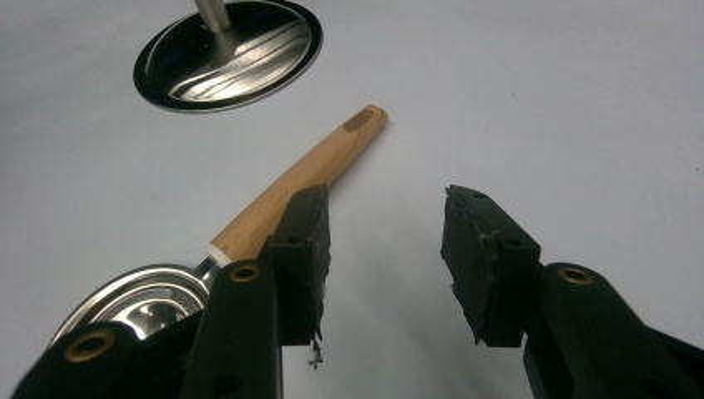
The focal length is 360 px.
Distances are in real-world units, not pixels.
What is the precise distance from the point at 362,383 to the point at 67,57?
350mm

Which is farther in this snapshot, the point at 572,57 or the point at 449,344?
the point at 572,57

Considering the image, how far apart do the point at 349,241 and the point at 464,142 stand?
88mm

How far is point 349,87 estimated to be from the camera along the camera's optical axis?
0.794 feet

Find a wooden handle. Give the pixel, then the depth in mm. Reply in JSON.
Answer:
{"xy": [308, 170], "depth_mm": 182}

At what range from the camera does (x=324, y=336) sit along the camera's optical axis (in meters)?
0.15

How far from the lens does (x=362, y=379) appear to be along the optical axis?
14.0cm

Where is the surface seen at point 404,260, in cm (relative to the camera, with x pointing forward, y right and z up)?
(16.7, 2.4, -2.8)

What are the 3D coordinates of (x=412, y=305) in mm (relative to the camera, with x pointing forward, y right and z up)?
(155, 26, -46)

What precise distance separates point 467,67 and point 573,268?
7.92 inches

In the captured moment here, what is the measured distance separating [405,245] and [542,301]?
0.345 ft

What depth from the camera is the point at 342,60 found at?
0.26 m

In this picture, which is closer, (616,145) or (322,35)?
(616,145)

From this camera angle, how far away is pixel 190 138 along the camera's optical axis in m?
0.23

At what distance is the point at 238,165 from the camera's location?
0.694 ft

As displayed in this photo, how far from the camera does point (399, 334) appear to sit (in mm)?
148

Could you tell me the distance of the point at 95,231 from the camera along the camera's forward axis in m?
0.19

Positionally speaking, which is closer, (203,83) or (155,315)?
(155,315)
